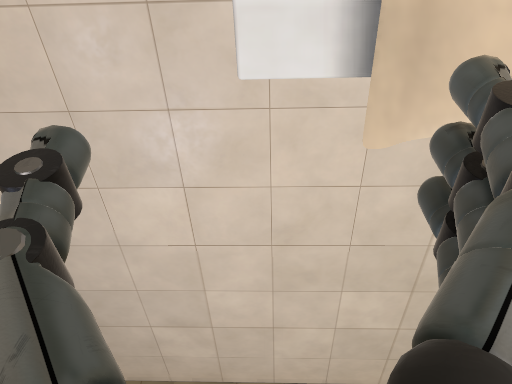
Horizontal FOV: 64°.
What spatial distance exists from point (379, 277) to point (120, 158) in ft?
3.681

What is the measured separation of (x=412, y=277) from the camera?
1687 mm

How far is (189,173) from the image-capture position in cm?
135.9

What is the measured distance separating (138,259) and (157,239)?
6.23 inches

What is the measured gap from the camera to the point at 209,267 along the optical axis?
168.5 cm

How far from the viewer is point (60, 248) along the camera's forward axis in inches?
3.62

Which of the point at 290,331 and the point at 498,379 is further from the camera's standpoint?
the point at 290,331

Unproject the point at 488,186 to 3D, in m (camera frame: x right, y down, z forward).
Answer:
(0.053, -0.001, 0.093)

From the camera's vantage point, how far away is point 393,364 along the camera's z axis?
2.183 m

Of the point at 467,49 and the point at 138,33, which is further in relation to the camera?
the point at 138,33

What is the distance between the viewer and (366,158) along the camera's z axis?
1296 mm

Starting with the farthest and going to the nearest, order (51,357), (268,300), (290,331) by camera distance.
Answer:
1. (290,331)
2. (268,300)
3. (51,357)

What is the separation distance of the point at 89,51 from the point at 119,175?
427 mm

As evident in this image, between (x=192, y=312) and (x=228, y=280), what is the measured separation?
311 millimetres

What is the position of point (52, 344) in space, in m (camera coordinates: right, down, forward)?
(-0.032, 0.024, 0.065)

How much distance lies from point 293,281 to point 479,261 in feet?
5.647

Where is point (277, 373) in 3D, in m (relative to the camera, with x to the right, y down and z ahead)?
(0.121, 1.020, 2.294)

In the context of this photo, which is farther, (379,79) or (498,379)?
(379,79)

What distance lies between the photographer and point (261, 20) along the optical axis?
0.181 m

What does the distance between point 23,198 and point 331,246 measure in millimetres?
1537

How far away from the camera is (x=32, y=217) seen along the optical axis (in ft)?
0.293

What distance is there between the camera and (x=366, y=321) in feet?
6.286

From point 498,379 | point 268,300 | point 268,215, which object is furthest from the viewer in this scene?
point 268,300
